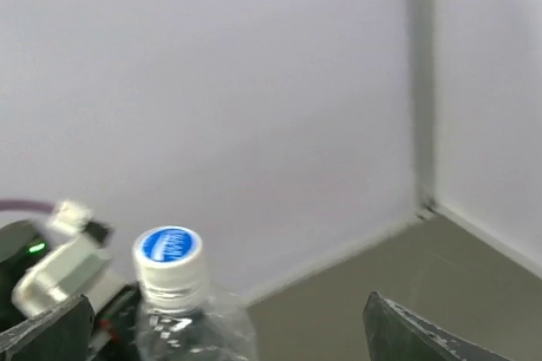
Q1. If the image is read out row by row starting from the top, is the cap located at x=170, y=260 reached before the bottle located at x=196, y=333?
A1. yes

Q2. Suppose a gap were cut just big enough for the cap located at x=170, y=260 to drop through. Could the bottle located at x=196, y=333 be dropped through it?
A2. no

Q3. If someone subtracted the length of the cap located at x=170, y=260 from the length of the bottle located at x=196, y=333 and got a negative number, did they make an error?
A3. yes

